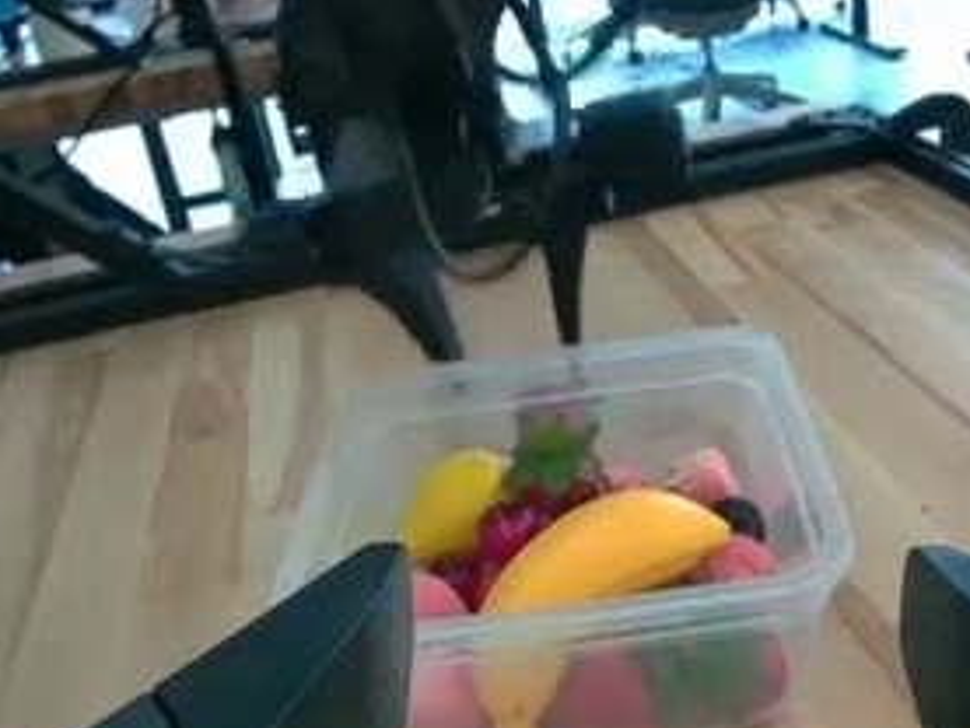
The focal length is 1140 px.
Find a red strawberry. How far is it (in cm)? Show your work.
Position in the image: (604, 701)
Opposite edges: (551, 704), (649, 692)
Size in the image = sqrt((649 - 551)**2 + (704 - 692)**2) = 99 px
Physical size ~ 2.9 cm
Distance = focal length * physical size / size in the image = 1140 * 2.9 / 99 = 33.4 cm
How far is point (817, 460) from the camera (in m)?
0.34
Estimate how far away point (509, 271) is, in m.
0.70
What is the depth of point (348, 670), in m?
0.08
